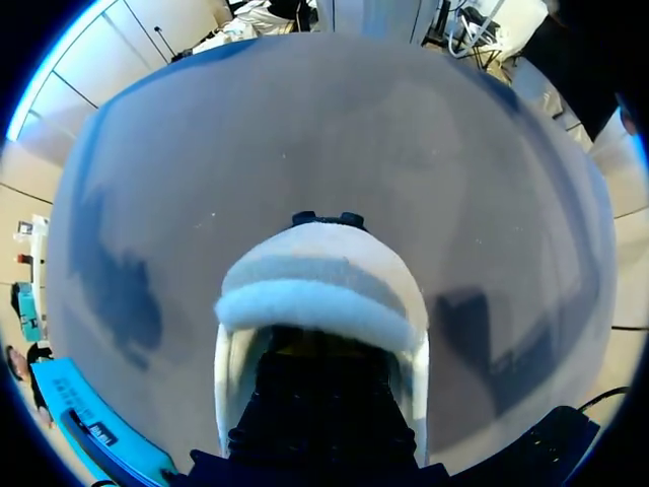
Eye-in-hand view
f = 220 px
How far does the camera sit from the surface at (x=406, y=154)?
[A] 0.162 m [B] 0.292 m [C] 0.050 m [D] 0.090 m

A

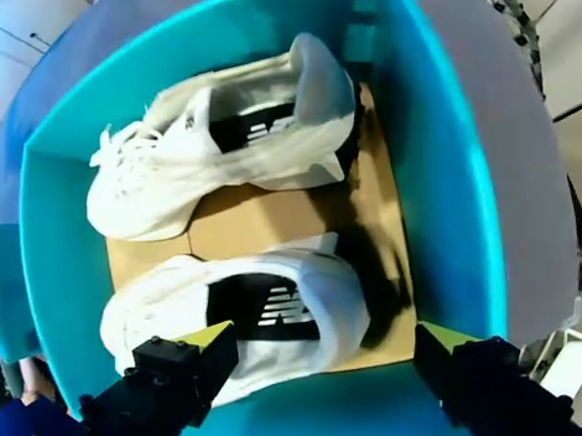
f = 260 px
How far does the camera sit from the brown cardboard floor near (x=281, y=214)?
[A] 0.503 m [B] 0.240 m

B

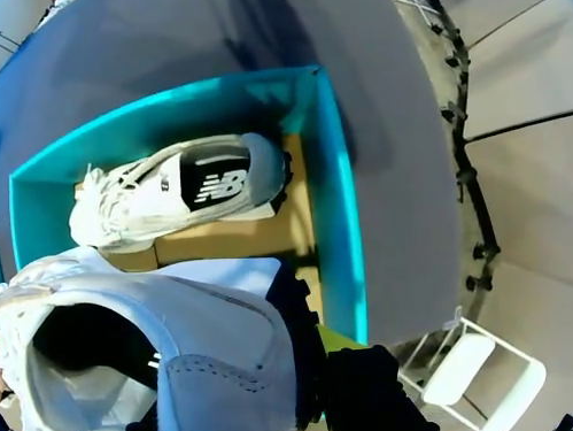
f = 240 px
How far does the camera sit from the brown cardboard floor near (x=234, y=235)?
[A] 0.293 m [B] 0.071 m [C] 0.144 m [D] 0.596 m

A

